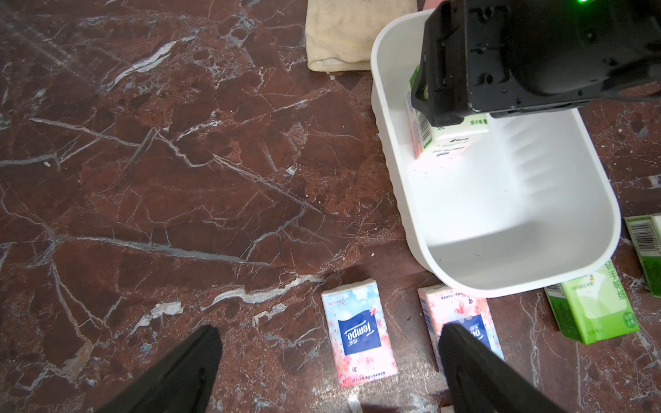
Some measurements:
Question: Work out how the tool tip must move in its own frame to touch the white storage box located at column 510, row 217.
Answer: right: 7.6 inches, down: 1.3 inches, forward: 6.0 inches

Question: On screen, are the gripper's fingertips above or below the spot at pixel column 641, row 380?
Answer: above

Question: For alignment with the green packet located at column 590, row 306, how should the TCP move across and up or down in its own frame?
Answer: right: 9.1 inches, down: 3.1 inches

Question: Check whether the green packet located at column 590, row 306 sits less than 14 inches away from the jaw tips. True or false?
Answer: true

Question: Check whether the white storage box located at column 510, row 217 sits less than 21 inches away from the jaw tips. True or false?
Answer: true

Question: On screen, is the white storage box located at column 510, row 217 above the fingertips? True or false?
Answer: true

